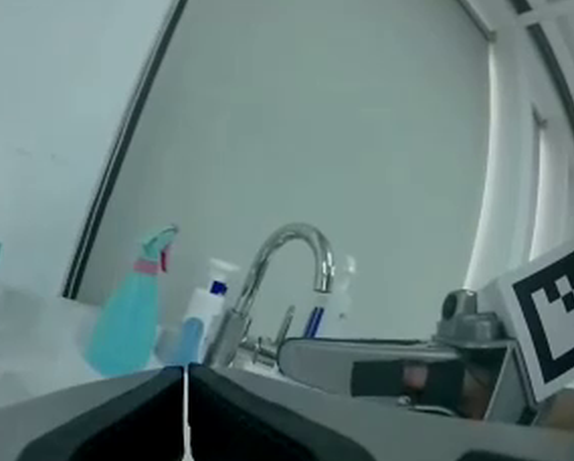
So how far away from us is pixel (x=247, y=316) in this picture? [centimetres]

45.6

Depth of pixel (x=245, y=346) from the viewer? [centimetres]

45.8

depth check: pixel (x=366, y=170) vs pixel (x=247, y=154), which is farther

pixel (x=366, y=170)

How far off is pixel (x=419, y=122) from whoever took this picture? [centimetres]

112.1

What depth would a depth sensor at the camera report for pixel (x=7, y=294)? [centimetres]

29.1

Where along the depth axis is pixel (x=211, y=322), counting from the camera? [centimetres]

40.4

